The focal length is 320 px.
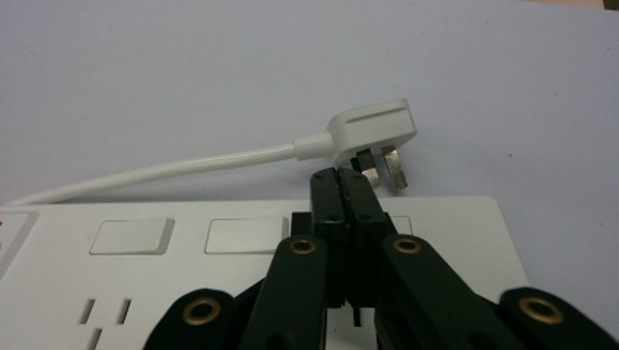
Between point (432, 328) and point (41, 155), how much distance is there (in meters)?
0.22

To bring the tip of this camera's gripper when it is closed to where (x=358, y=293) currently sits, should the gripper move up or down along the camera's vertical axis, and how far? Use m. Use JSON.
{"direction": "down", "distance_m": 0.022}

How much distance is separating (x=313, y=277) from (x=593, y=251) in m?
0.13

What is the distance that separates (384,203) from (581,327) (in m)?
0.07

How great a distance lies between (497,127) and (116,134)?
21.6cm

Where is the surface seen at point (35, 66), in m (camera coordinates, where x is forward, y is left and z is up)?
(0.238, 0.206, 0.082)

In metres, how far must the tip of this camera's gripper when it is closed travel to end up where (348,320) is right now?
0.04

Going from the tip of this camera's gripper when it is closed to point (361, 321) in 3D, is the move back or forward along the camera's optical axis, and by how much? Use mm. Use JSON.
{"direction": "back", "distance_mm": 33}

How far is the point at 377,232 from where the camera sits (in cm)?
7.4

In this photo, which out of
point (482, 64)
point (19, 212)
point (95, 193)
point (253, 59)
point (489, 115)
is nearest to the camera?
point (19, 212)

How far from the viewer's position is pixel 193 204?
0.12m

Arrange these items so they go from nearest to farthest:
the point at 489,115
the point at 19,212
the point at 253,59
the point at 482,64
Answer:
the point at 19,212 → the point at 489,115 → the point at 482,64 → the point at 253,59

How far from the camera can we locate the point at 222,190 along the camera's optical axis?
6.20 inches

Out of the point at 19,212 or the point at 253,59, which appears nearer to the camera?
the point at 19,212

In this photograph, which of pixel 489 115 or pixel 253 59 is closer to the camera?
pixel 489 115

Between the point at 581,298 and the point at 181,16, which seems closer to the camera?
the point at 581,298

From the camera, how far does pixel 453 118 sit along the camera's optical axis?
17.5 centimetres

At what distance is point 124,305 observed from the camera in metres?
0.10

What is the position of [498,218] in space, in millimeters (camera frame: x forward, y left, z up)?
(113, -68, -16)

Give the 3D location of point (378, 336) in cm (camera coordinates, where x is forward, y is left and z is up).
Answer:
(7.3, -1.6, -3.7)

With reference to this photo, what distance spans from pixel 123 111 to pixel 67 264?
116 millimetres

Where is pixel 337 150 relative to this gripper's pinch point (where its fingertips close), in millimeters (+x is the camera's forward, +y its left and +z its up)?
(24, -4, 17)

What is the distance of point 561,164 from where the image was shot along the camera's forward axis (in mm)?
153

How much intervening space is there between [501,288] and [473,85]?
0.13m

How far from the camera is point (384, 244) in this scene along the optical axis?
7.0 centimetres

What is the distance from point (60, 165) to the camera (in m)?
0.18

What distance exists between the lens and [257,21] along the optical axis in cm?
25.2
